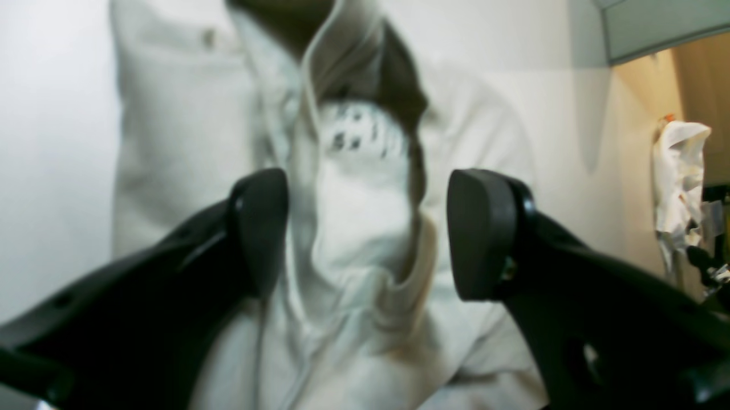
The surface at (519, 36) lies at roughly 314 mm from the camera.
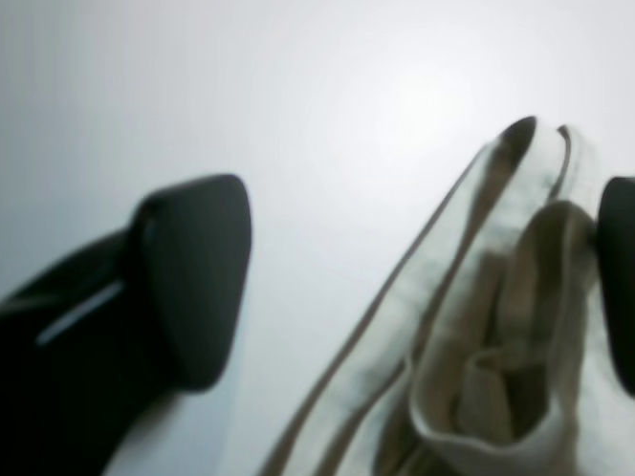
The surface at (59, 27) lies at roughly 138 mm from the camera.
